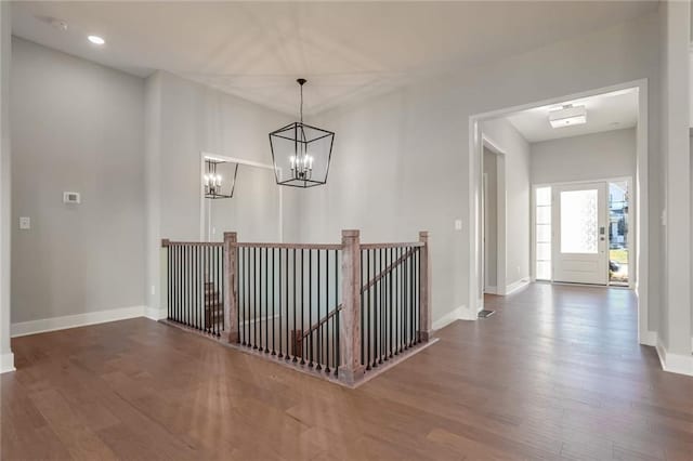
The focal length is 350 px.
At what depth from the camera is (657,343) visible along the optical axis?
3.08 meters

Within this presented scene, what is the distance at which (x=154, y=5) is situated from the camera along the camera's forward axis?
3.11 metres

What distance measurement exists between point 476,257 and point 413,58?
250cm

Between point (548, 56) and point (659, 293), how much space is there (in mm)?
2599

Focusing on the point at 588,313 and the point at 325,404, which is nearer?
the point at 325,404

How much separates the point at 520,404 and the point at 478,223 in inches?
104

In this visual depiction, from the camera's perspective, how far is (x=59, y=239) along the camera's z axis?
12.9 ft

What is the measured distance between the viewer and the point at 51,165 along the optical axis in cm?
388

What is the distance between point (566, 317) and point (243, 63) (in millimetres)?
5002

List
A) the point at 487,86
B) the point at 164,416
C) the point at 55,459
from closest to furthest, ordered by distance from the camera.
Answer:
the point at 55,459 → the point at 164,416 → the point at 487,86

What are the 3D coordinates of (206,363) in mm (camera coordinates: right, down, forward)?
(-1165, 1102, 2920)

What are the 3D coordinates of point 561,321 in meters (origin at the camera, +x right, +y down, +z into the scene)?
(2.52, 1.07, 4.12)

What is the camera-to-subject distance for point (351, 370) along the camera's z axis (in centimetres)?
249

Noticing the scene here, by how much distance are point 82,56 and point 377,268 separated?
183 inches

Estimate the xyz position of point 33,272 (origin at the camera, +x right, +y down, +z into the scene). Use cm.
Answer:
(-334, 44, 375)

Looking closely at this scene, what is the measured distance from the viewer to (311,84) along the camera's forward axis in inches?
192

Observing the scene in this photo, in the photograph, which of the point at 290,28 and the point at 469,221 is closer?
the point at 290,28

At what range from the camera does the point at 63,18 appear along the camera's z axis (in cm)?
331

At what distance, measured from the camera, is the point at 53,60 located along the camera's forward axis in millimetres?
3906

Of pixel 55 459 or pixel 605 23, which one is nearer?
pixel 55 459

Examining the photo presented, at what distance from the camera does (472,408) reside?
83.1 inches

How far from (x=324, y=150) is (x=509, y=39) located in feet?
10.9

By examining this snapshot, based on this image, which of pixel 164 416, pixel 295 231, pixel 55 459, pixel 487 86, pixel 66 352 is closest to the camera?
pixel 55 459
